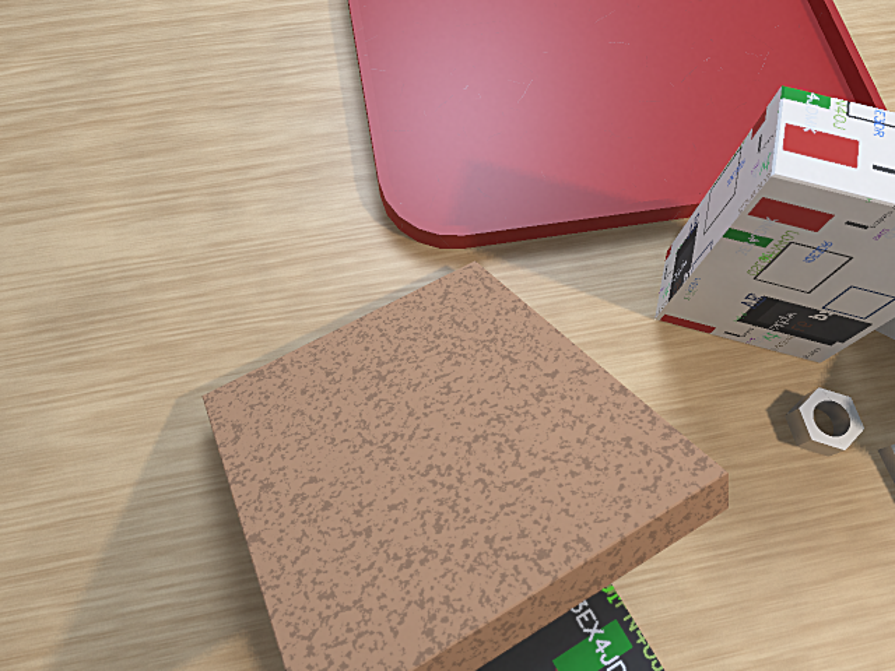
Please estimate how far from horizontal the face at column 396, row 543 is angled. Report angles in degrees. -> 34
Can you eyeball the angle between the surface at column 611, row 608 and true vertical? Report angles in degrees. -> 90
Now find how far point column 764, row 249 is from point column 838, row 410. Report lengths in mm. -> 104
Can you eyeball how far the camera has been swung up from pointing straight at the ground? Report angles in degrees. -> 22
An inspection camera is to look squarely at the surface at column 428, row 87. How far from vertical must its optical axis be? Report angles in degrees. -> 0
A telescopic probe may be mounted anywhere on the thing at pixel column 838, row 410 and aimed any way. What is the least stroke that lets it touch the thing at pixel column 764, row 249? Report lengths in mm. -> 19
